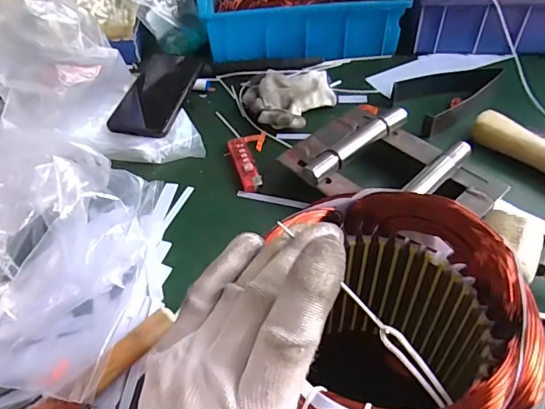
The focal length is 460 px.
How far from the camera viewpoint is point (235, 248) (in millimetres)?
205

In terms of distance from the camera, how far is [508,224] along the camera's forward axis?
0.396m

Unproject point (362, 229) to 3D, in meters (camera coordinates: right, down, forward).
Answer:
(0.053, 0.014, 0.270)

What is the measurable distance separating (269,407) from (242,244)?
0.236ft

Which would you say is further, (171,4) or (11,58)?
(171,4)

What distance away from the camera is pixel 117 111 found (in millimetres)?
604

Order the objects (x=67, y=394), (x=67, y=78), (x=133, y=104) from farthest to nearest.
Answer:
(x=133, y=104) → (x=67, y=78) → (x=67, y=394)

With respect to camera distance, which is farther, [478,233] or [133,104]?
[133,104]

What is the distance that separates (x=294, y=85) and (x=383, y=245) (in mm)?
388

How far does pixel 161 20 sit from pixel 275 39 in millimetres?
191

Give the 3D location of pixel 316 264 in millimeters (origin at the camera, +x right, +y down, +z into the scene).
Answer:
(15, 20, 156)

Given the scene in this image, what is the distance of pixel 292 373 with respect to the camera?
15.7 cm

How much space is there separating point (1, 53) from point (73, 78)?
0.082 m

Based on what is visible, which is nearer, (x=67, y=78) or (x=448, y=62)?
(x=67, y=78)

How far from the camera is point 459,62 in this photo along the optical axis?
65.7 cm

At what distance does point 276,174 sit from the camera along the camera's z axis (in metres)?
0.512

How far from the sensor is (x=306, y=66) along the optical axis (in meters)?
0.665

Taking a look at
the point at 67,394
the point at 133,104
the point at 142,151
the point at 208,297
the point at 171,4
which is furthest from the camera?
the point at 171,4

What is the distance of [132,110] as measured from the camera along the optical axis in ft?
2.058

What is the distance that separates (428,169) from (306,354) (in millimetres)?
339

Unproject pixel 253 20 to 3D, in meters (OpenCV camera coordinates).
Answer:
(-0.026, -0.253, 0.632)

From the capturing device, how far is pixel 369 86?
24.98 inches
